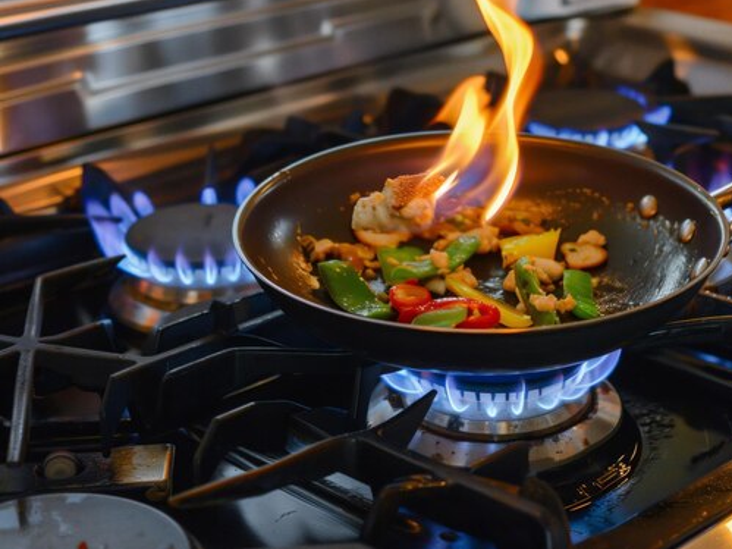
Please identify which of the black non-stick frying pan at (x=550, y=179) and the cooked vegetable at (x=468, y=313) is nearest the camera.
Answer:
The cooked vegetable.
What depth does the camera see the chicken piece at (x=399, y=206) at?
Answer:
1064 mm.
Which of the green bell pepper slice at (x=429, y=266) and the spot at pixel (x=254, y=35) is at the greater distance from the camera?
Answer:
The spot at pixel (x=254, y=35).
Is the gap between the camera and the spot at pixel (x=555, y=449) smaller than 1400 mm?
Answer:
Yes.
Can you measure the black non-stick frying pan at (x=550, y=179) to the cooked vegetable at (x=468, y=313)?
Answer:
193 mm.
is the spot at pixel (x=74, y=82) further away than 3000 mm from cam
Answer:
No.
